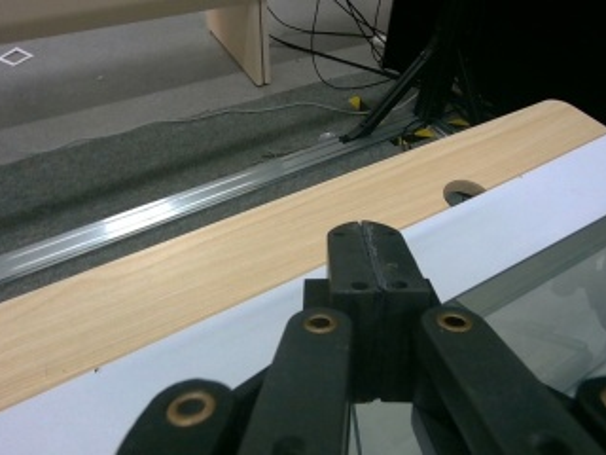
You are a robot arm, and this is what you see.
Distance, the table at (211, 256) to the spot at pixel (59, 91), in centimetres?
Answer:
I'd say 157.0 cm.
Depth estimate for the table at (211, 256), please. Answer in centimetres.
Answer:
Somewhere near 35.6 cm.
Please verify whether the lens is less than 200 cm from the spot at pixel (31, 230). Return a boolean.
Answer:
true
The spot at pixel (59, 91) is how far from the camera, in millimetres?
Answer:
The depth is 1580 mm.
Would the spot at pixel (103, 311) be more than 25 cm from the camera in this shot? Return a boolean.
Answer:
true
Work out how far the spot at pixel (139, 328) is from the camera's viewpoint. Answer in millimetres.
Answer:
It's roughly 313 mm from the lens.
